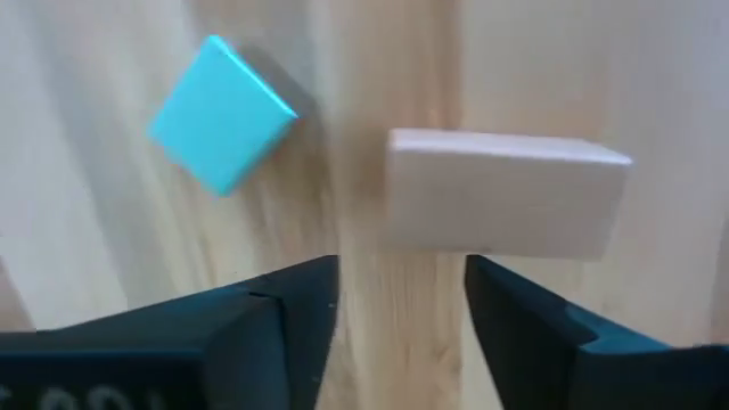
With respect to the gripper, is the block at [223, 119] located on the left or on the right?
left
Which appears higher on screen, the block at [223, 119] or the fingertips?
the block at [223, 119]
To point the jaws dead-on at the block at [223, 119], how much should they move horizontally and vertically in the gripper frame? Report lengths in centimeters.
left by 5.1 centimeters / up by 4.4 centimeters
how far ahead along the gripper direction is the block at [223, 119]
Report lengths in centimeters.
0.9 centimeters
